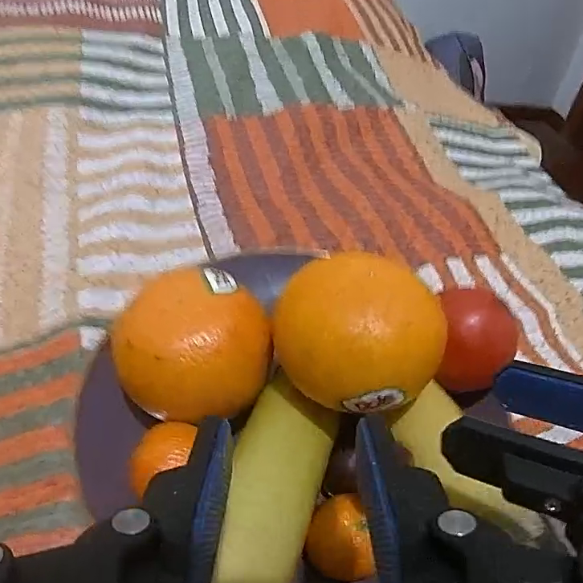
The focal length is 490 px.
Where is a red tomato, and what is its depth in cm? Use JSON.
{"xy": [485, 334], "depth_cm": 19.7}
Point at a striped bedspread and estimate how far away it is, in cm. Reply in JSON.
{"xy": [168, 66], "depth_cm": 38.3}
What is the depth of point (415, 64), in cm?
49.9
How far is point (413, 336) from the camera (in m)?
0.160
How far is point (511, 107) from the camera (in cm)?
183.9
